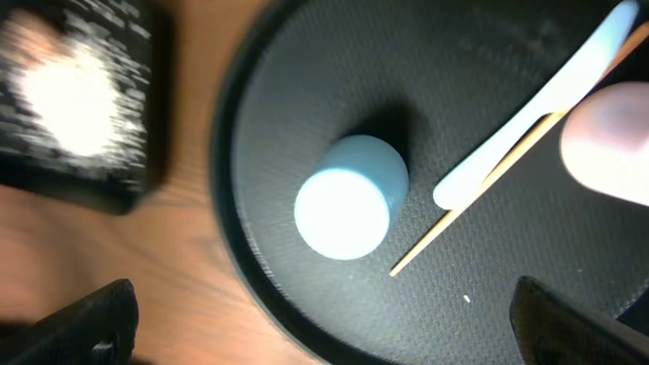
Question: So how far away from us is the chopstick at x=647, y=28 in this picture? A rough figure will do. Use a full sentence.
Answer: Measured from the camera, the chopstick at x=647, y=28 is 23 cm away.

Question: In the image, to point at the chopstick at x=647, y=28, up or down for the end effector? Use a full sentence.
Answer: In the camera picture, the vertical way to aim at the chopstick at x=647, y=28 is up.

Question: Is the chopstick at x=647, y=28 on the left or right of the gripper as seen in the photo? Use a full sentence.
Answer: For alignment with the chopstick at x=647, y=28, the direction of travel is right.

